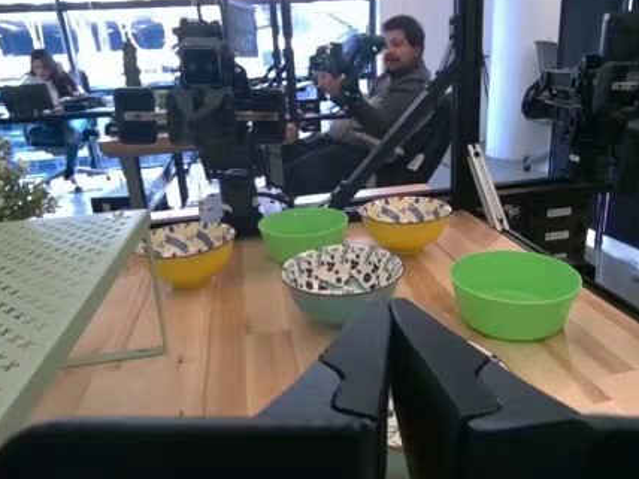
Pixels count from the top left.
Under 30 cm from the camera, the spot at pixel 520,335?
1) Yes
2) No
2) No
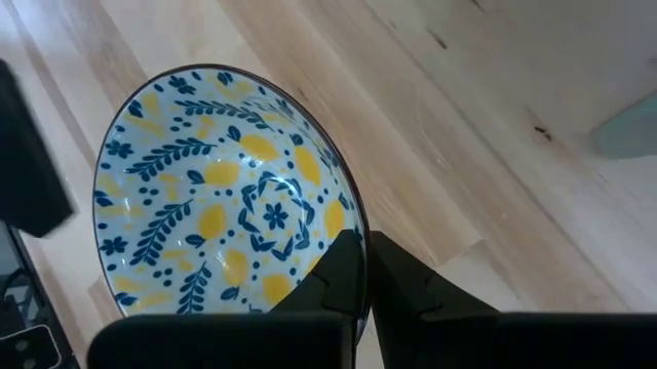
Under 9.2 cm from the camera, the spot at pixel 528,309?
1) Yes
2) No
2) No
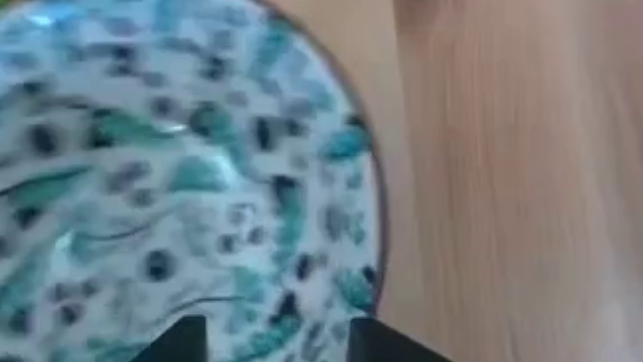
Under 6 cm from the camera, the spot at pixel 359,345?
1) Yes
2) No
2) No
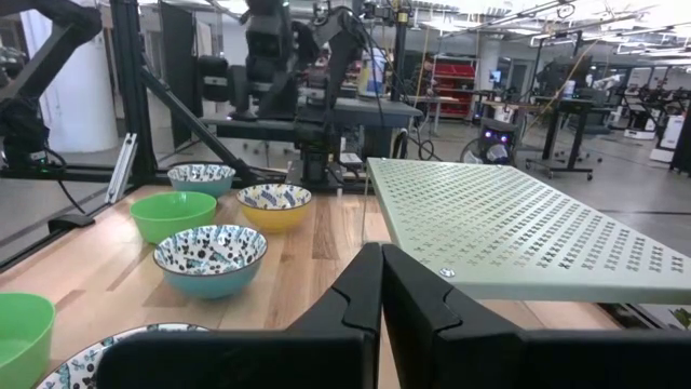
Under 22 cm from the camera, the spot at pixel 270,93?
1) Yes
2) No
2) No
